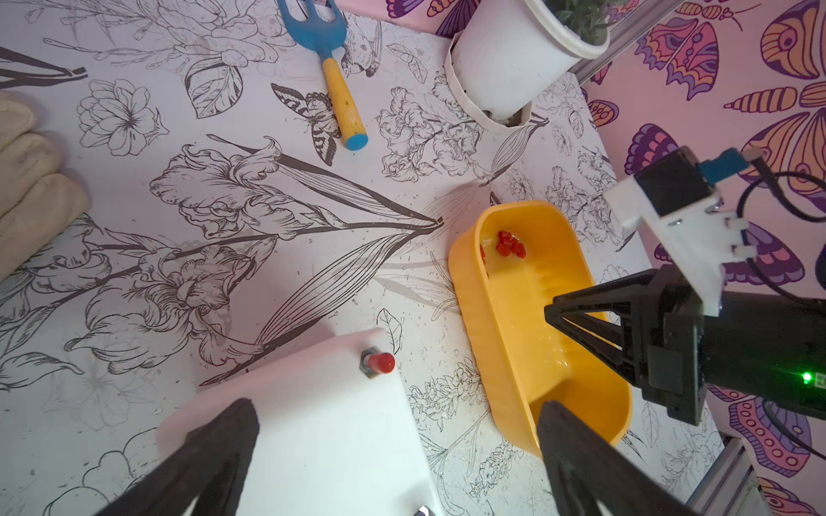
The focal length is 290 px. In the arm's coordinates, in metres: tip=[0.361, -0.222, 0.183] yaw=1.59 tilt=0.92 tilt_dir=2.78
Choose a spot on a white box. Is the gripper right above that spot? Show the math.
White box: pixel (322, 425)
Where the gripper would land: (345, 400)
Gap right in the image ≈ -0.011 m
Gap up in the image ≈ -0.010 m
Image right, in the arm's axes = (cos(yaw), sin(yaw)) = (cos(1.59), sin(1.59)) = (-0.019, 1.000)
Image up, in the arm's axes = (-sin(yaw), cos(yaw)) = (-1.000, -0.019)
Move = gap right × image right + gap up × image up = -0.011 × (-0.019, 1.000) + (-0.010) × (-1.000, -0.019) = (0.010, -0.011) m
Goal = tip + move = (0.361, -0.222) + (0.010, -0.011) = (0.371, -0.233) m
Length of the move = √(0.010² + (-0.011)²) = 0.015 m
Lined up (within 0.02 m)? 0.015 < 0.02, so yes
